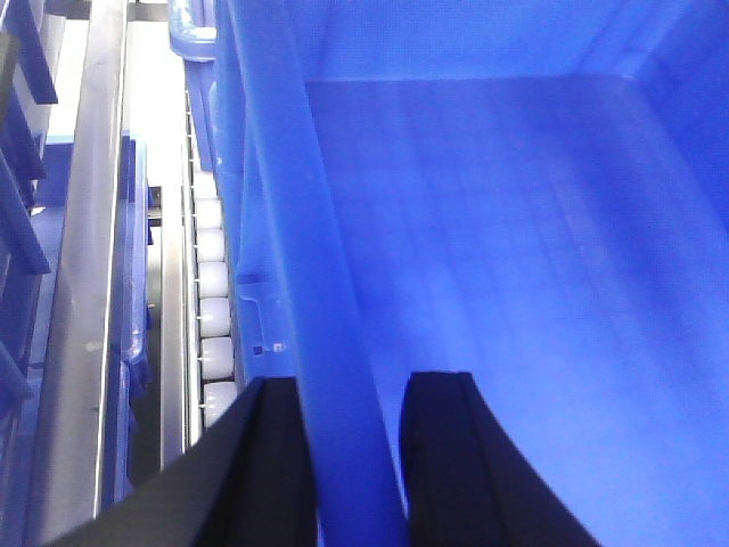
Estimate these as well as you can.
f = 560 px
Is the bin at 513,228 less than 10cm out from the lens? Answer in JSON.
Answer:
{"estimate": false}
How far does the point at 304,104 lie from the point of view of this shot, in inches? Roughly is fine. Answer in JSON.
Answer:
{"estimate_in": 5}
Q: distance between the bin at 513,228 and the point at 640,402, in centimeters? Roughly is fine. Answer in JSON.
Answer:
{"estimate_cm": 11}
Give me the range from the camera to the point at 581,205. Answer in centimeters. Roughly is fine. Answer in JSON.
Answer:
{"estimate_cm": 35}
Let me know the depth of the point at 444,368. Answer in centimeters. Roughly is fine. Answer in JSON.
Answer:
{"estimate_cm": 32}
